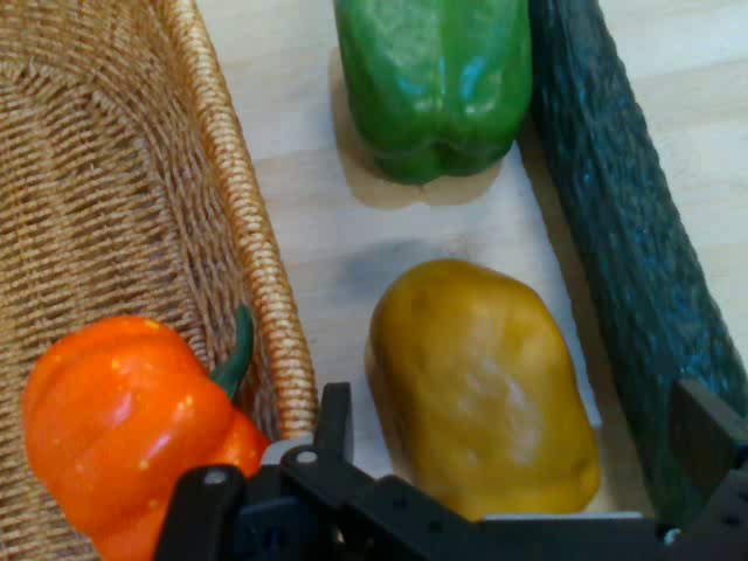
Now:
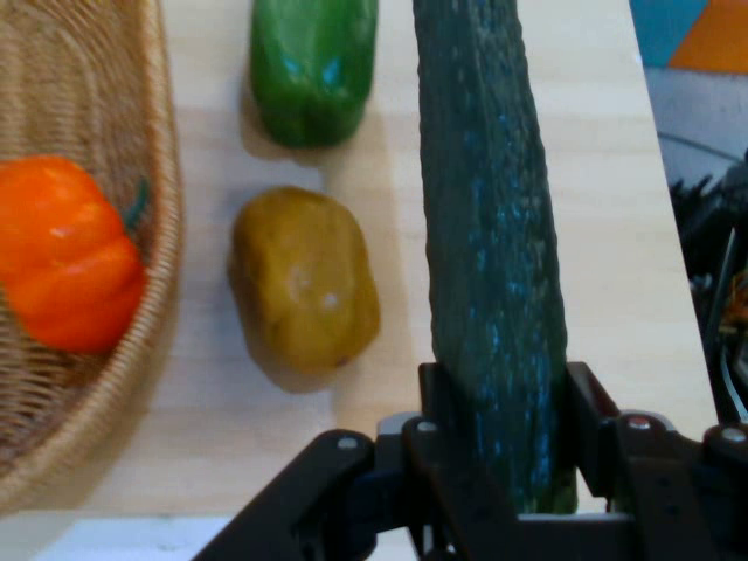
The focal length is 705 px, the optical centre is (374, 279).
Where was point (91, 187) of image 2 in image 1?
[184, 359]
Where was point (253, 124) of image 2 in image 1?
[359, 162]
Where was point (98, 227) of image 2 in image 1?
[202, 427]
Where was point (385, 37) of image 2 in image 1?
out of view
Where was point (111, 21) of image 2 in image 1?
[148, 65]
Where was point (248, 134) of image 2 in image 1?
[356, 178]
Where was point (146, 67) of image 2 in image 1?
[214, 150]
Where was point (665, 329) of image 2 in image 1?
out of view
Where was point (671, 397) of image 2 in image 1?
out of view
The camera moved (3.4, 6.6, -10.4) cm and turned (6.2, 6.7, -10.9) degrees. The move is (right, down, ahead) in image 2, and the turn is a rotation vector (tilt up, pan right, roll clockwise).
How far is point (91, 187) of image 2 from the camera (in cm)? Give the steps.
In image 1: (184, 359)
Lens distortion: small
Without the rotation = (184, 359) rotated by (-6.2, -6.7, 10.9) degrees = (69, 394)
Shift in y = 394 - 187 = 207 px
Pixels from centre = 394 - 279 = 115 px
Depth = (focal length · move down - pixels from centre · move ahead) / shift = (705 · 6.6 - 115 · (-10.4)) / 207 = (4653 - (-1196)) / 207 = 5849 / 207 = 28.3 cm
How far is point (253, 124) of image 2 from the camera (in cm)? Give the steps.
In image 1: (359, 162)
Lens distortion: small
Without the rotation = (359, 162) rotated by (-6.2, -6.7, 10.9) degrees = (292, 230)
Shift in y = 230 - 124 = 106 px
Pixels from centre = 230 - 279 = -49 px
Depth = (focal length · move down - pixels from centre · move ahead) / shift = (705 · 6.6 - (-49) · (-10.4)) / 106 = (4653 - 509.6) / 106 = 4143.4 / 106 = 39.1 cm
